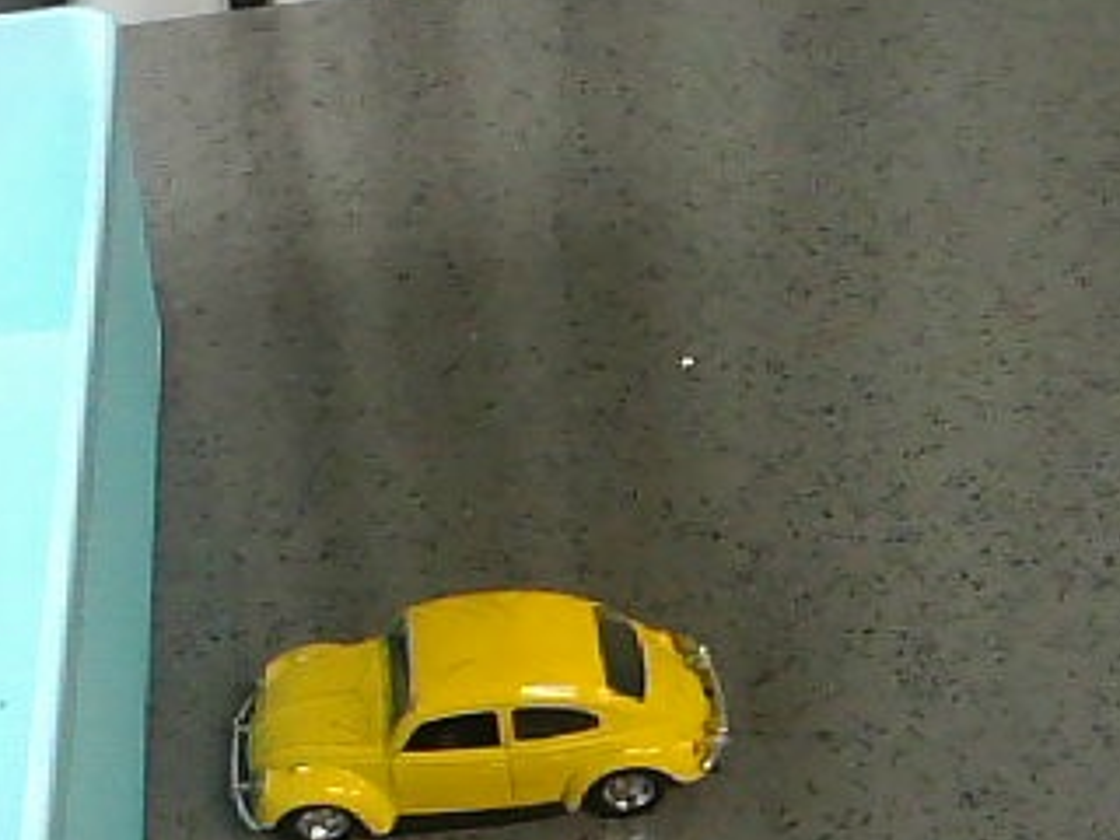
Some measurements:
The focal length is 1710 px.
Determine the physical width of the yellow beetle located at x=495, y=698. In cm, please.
4.7 centimeters
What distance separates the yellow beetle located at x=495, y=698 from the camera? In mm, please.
366 millimeters
